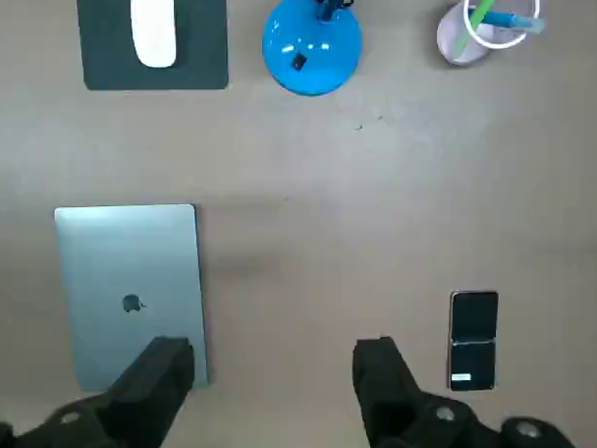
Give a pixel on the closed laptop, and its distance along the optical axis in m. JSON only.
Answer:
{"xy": [129, 292], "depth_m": 0.593}

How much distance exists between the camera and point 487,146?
56.3 centimetres

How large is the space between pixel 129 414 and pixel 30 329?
0.652m

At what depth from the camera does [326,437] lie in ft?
2.094

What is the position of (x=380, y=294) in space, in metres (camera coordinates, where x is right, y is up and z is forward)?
(0.129, -0.111, 0.598)

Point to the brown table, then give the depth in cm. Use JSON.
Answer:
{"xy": [374, 202], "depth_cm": 57.6}

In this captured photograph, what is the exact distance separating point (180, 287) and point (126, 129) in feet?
0.822

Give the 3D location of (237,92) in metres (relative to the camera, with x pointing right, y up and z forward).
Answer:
(-0.089, 0.190, 0.550)

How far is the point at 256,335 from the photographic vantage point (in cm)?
60.8

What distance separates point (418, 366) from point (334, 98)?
1.463ft

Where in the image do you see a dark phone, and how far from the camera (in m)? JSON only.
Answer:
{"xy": [473, 340], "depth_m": 0.608}

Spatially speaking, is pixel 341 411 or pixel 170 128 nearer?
pixel 170 128

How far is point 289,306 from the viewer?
601mm

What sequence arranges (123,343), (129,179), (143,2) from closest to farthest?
(143,2), (129,179), (123,343)

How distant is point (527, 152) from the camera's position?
0.565m

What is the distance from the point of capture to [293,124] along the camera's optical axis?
557 millimetres

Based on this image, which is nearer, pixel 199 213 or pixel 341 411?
pixel 199 213

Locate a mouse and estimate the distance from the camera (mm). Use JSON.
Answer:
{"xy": [155, 26], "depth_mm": 513}

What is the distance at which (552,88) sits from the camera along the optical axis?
55.1cm

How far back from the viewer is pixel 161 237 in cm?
58.0

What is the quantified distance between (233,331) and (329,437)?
0.817ft
